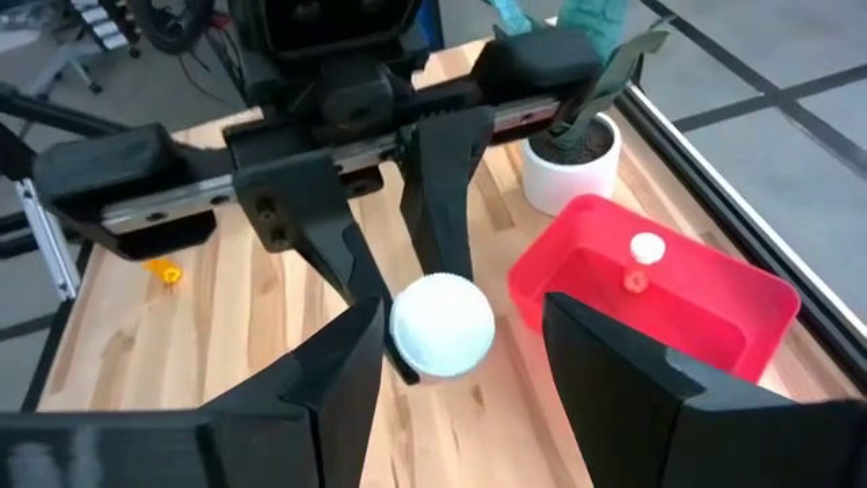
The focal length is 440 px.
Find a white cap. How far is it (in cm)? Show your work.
Location: (440, 324)
Opposite edges: (420, 280), (466, 372)
Size in the image = √((466 − 420)² + (372 − 280)²) = 103 px
Real size ≈ 2.6 cm
Distance = focal length × real size / size in the image = 440 × 2.6 / 103 = 11.1 cm
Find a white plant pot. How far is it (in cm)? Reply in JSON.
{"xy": [556, 182], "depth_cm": 44.6}
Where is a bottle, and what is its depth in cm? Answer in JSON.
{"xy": [645, 244], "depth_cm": 36.6}
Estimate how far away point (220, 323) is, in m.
0.48
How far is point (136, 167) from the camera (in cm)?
12.1
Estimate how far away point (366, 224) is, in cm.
52.8
